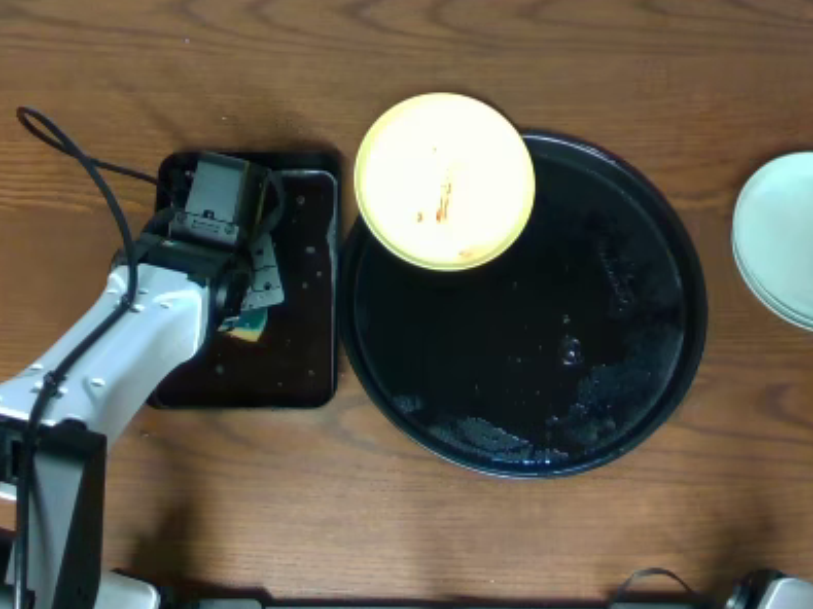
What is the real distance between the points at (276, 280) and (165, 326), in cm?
25.0
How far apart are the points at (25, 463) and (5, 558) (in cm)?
4.6
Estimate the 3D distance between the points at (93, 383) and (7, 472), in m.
0.061
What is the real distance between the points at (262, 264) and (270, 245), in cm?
1.8
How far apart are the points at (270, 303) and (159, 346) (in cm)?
25.3
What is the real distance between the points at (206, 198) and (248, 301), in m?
0.150
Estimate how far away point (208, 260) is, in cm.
64.3
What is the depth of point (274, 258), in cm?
82.0
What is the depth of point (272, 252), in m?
0.820
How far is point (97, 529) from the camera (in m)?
0.475
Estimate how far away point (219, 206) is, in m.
0.695
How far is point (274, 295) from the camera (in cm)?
82.1
